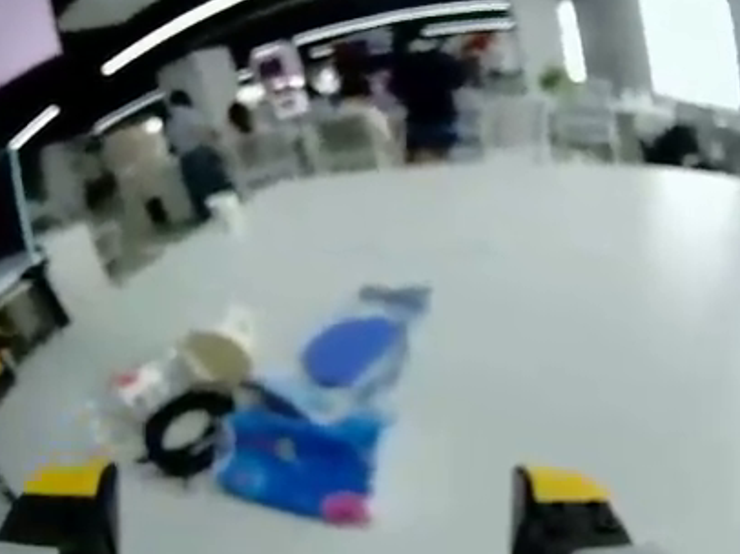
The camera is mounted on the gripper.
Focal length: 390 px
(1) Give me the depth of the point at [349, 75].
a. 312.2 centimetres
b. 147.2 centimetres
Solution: a. 312.2 centimetres
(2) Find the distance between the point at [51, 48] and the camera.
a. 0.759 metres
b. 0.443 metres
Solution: b. 0.443 metres
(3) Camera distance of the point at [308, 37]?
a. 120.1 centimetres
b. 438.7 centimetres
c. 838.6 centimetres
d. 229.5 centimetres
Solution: b. 438.7 centimetres
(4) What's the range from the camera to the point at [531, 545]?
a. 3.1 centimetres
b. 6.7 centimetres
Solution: b. 6.7 centimetres
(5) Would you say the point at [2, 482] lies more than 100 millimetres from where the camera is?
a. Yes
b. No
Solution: a. Yes
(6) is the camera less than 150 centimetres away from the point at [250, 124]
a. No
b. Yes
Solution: a. No
